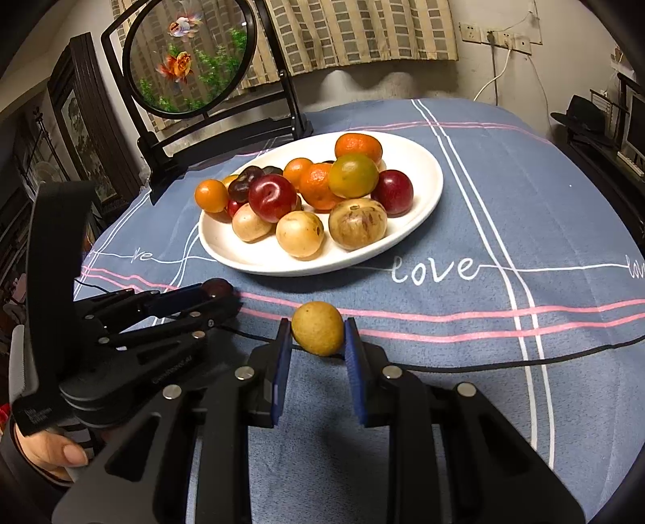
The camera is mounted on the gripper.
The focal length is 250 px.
Roughly how far is the point at (395, 221) from the point at (333, 418) in the actual scene?
[1] 2.1 inches
[2] 3.7 inches
[3] 6.3 inches
[4] 10.9 inches
=> 3
What's the distance from my viewpoint to the point at (395, 221)?
[1] 3.8 inches
[2] 8.0 inches
=> 2
Does the point at (157, 250) or the point at (290, 296) sit farther from the camera?
[1] the point at (157, 250)
[2] the point at (290, 296)
=> 1
The point at (194, 86) farther than the point at (238, 283) by?
[1] 4.7 inches
[2] 2.1 inches
[3] 7.0 inches
[4] 3.1 inches
=> 1
